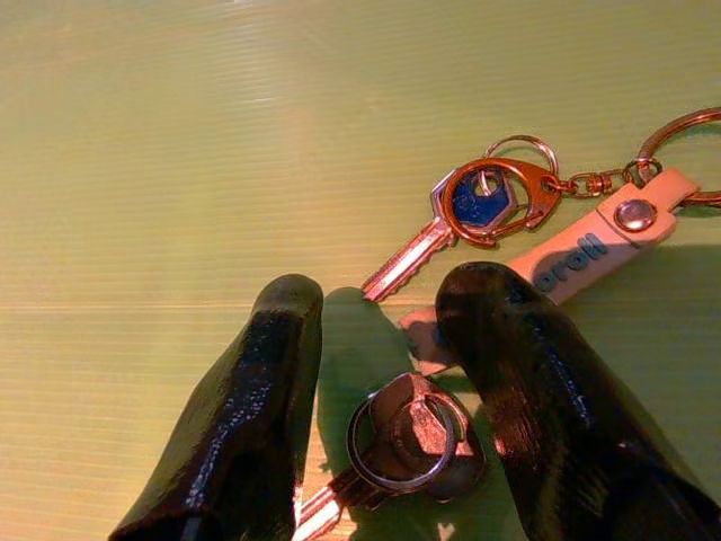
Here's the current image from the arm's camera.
How far into the scene is the keys at x=472, y=225, counting from the camera? Give it in cm.

The z-distance from the camera to the keys at x=472, y=225 is 10.7 cm.

Please determine how far apart the spot at x=321, y=239 and the keys at x=472, y=225 are. Give it in cm.

The keys at x=472, y=225 lies at a distance from the spot at x=321, y=239 of about 4.0 cm.

Relative to the camera, is the spot at x=227, y=257 nearer than the spot at x=516, y=331? Yes or no?

No.

Could you estimate how far the spot at x=321, y=355 is from the camera? Give it in cm.

From the lens, the spot at x=321, y=355 is about 10.2 cm away.

distance from the spot at x=493, y=293 to the spot at x=516, y=331? Give it in cm.

The real-world distance between the spot at x=493, y=293 and the spot at x=516, y=331 is approximately 1.2 cm.

Along the viewing direction, how far away is the spot at x=321, y=239? Give it in cm.

The camera is separated from the spot at x=321, y=239 by 12.3 cm.

